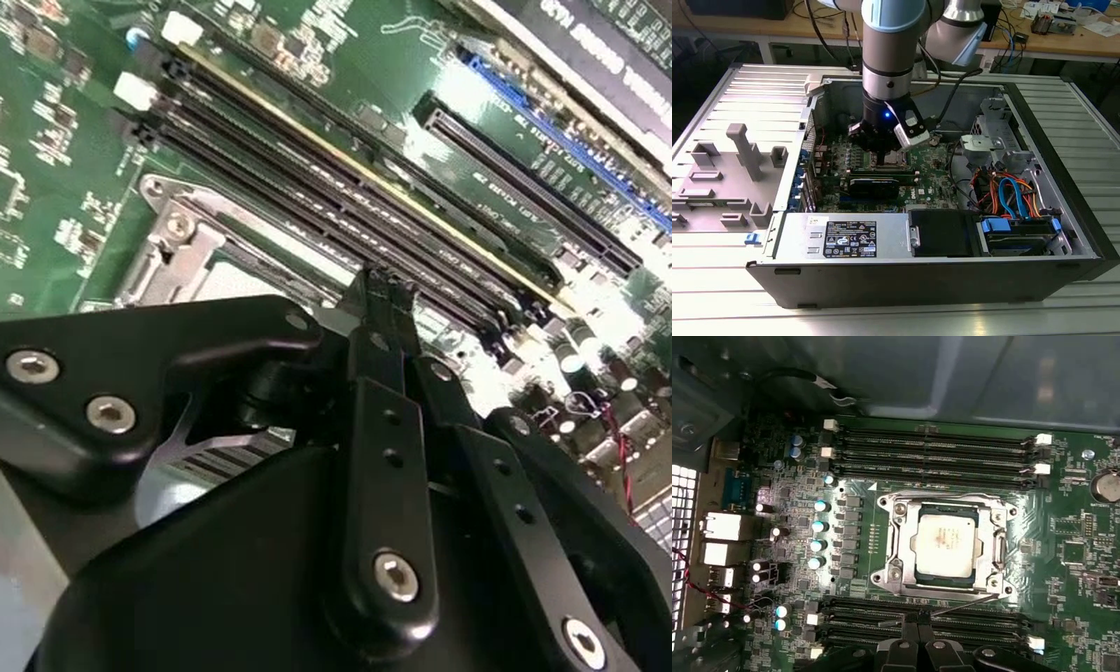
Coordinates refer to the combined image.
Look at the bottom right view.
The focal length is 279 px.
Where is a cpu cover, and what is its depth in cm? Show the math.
Position in the image: (903, 535)
Endpoints: (888, 542), (1005, 547)
Size in the image = √((1005 - 888)² + (547 - 542)²) = 117 px
Real size ≈ 8.3 cm
Depth = focal length · real size / size in the image = 279 · 8.3 / 117 = 19.8 cm
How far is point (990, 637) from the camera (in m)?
0.19
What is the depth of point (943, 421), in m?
0.21
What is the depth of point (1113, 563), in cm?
19.6
